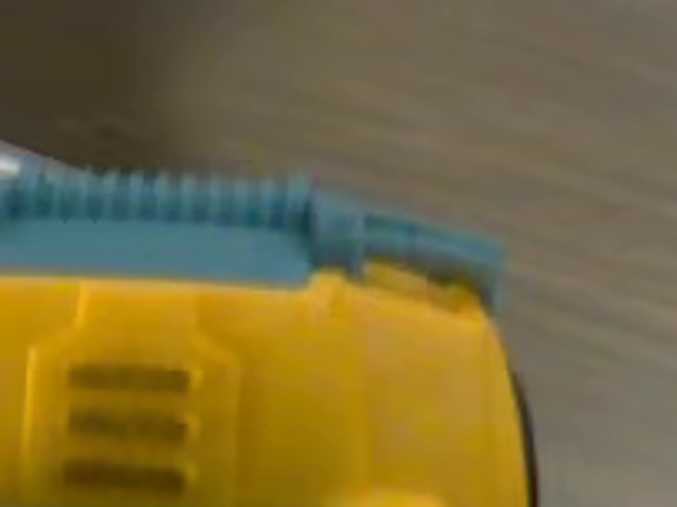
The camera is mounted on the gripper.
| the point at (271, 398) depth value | 0.073 meters. |
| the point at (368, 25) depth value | 0.271 meters. |
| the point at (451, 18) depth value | 0.268 meters. |
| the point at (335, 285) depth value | 0.079 meters. |
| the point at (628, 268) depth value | 0.259 meters. |
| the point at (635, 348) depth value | 0.257 meters. |
